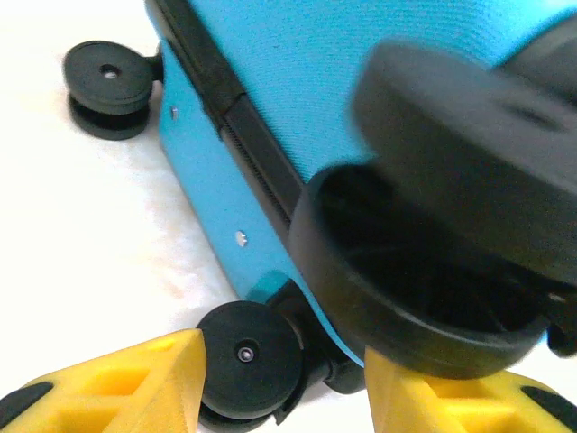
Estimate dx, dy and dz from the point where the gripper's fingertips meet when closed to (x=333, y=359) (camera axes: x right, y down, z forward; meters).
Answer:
(0.023, 0.031, 0.071)

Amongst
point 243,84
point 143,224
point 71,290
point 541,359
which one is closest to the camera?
point 243,84

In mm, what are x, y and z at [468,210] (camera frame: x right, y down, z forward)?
(26, -1, 50)

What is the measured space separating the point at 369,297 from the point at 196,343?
1.81 inches

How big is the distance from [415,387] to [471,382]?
0.041 feet

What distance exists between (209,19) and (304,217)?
148mm

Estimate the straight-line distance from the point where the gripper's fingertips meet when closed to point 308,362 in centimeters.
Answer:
7.7

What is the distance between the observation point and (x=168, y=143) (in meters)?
0.26

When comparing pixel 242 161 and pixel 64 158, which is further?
pixel 64 158

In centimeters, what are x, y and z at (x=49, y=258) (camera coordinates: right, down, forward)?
(-13.5, 2.2, 20.3)

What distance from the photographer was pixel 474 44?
0.09 meters

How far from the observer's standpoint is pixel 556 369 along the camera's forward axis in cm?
32.0

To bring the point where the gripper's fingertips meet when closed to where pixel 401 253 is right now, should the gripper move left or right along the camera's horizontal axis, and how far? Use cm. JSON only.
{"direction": "right", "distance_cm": 2.3}

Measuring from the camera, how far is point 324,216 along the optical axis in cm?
7.0

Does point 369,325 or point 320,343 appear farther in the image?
point 320,343

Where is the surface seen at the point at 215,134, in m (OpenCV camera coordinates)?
(-0.035, -0.044, 0.186)

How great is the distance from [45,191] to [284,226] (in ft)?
0.55

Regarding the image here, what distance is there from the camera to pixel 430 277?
0.07 meters

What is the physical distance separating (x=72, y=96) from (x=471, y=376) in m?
0.28

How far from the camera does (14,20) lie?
292mm

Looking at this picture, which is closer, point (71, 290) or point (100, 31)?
point (71, 290)

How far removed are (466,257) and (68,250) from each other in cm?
21.7

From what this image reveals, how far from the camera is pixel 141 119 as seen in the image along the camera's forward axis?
272mm

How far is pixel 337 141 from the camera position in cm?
12.8

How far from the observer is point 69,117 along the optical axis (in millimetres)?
261

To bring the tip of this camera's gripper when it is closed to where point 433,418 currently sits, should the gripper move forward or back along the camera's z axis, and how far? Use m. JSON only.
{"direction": "back", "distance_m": 0.038}

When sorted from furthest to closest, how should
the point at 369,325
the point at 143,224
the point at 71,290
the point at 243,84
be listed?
the point at 143,224 > the point at 71,290 > the point at 243,84 > the point at 369,325
